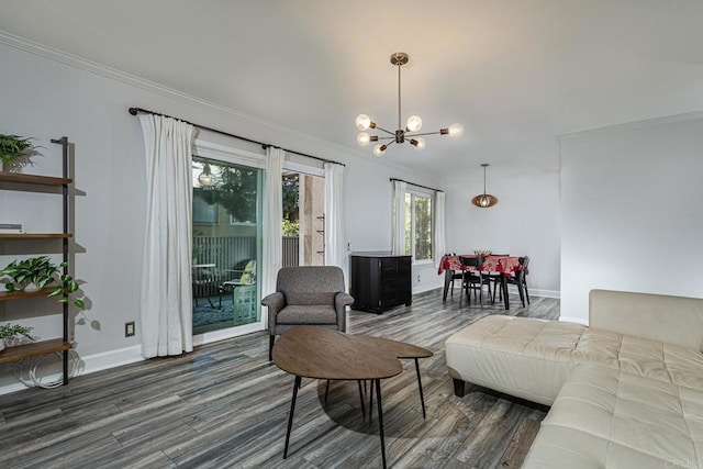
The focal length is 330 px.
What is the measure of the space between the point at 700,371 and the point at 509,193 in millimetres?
6028

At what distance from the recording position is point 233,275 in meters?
3.98

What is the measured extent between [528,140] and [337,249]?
10.9ft

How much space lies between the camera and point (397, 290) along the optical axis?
5.52m

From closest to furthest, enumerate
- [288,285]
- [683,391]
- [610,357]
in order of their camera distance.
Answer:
[683,391] → [610,357] → [288,285]

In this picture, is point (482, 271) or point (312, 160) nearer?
point (312, 160)

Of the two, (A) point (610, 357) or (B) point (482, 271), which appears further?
(B) point (482, 271)

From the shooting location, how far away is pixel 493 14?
216 centimetres

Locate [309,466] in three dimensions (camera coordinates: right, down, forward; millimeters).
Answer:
(-220, 1203, 1689)

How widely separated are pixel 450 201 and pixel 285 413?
22.9ft

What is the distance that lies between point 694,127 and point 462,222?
14.7 ft

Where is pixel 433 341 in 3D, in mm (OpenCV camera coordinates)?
(954, 1242, 3793)

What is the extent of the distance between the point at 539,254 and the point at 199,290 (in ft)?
21.8

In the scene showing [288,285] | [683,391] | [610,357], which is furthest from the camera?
[288,285]

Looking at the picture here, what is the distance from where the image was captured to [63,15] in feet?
7.34

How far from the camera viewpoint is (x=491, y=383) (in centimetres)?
227

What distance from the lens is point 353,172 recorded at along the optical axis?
5590mm

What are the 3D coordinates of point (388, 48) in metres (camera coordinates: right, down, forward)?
(0.29, -1.45, 2.54)

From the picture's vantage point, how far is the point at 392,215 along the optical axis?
6438 millimetres

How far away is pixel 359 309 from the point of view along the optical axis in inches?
214

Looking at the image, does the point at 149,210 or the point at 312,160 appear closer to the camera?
the point at 149,210

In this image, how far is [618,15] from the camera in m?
2.17

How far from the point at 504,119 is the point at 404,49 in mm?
2124
